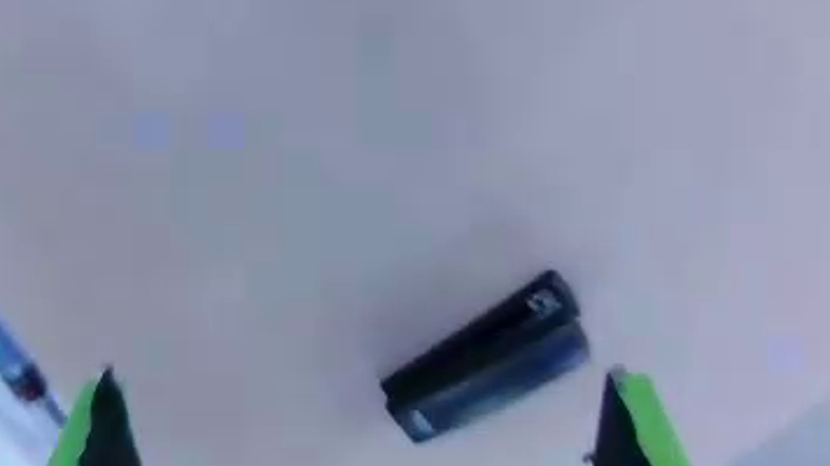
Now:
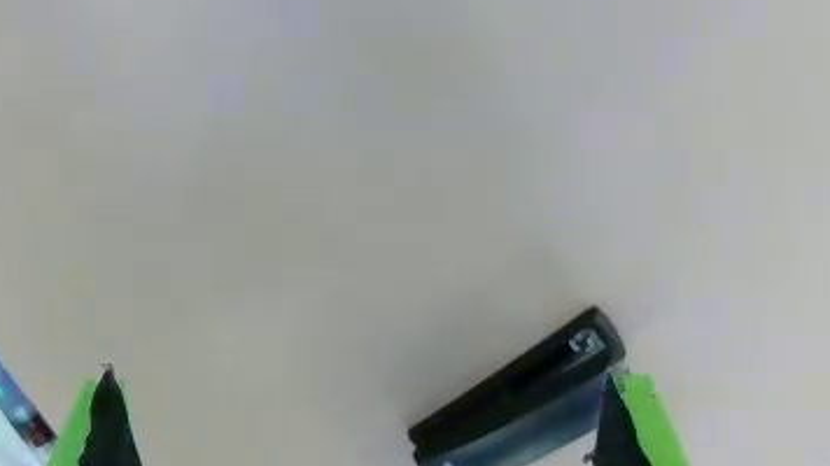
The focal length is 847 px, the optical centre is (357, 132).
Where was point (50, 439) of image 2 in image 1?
[42, 396]
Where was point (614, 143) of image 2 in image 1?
[571, 121]
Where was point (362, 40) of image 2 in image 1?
[343, 25]
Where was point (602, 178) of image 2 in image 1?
[560, 153]
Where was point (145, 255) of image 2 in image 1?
[141, 219]
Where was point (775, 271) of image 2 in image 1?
[719, 242]
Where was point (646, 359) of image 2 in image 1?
[600, 318]
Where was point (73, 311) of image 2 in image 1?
[73, 271]
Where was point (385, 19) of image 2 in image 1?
[364, 6]
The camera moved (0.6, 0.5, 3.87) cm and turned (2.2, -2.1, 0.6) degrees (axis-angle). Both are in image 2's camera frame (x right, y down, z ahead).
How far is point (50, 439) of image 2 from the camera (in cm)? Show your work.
In image 1: (42, 396)
Lens distortion: too large to triangulate
Depth by eye ~ 57.6 cm
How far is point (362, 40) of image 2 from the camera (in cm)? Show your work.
In image 1: (343, 25)
Lens distortion: small
Corrected for the turn = (343, 25) rotated by (-2.2, 2.1, -0.6) degrees = (373, 58)
Parallax in y = 58 - 40 = 18 px
Pixels from centre = 58 - 132 = -74 px
Depth = (focal length * move down - pixels from centre * move ahead) / parallax = (847 * 0.5 - (-74) * 3.87) / 18 = (423.5 - (-286.38)) / 18 = 709.88 / 18 = 39.4 cm
